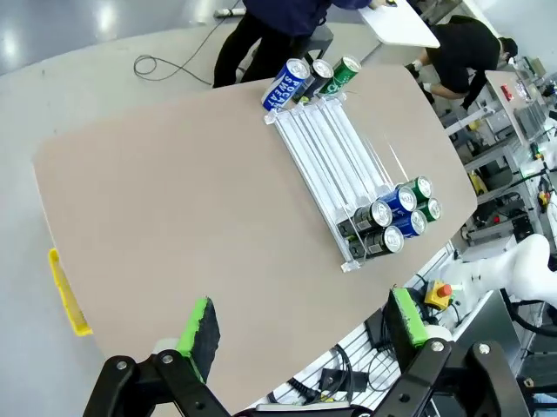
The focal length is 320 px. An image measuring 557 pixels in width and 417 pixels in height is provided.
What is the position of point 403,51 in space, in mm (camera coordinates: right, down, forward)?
(1305, -1681, 2819)

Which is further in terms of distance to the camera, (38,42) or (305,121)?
(38,42)

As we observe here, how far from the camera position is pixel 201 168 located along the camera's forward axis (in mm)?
579

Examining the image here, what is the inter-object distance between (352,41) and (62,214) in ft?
8.928

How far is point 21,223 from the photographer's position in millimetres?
1072

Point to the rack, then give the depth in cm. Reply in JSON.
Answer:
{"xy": [335, 151], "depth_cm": 72.5}

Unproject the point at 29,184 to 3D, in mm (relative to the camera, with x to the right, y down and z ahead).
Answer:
(-1144, -129, 1126)

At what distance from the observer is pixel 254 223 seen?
0.596m

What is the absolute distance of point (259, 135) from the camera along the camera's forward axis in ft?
2.150

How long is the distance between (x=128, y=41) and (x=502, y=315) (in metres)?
2.393

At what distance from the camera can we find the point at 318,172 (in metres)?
0.684

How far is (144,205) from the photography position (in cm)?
51.4

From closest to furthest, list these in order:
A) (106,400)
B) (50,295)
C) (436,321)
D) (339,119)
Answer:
(106,400)
(339,119)
(436,321)
(50,295)

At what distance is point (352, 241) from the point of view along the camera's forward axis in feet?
2.125

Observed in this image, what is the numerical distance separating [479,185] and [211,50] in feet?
7.749

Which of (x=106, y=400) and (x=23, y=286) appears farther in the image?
(x=23, y=286)

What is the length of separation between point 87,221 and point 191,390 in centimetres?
47.9

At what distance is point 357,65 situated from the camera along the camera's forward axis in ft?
2.192
